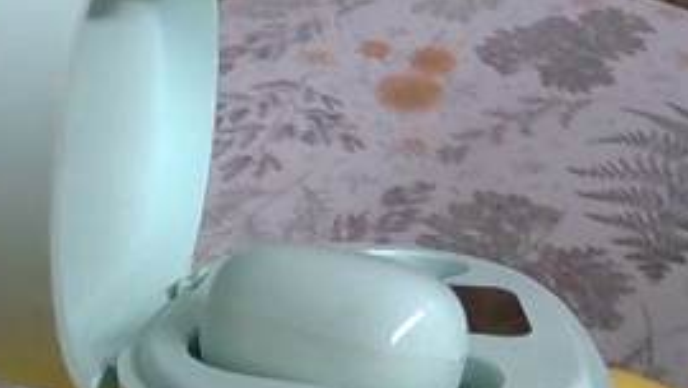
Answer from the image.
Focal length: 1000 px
> The seated earbud @ (360,325) — real length?
Around 2.0 centimetres.
> Distance of the seated earbud @ (360,325) from the lens?
Around 7.1 centimetres.
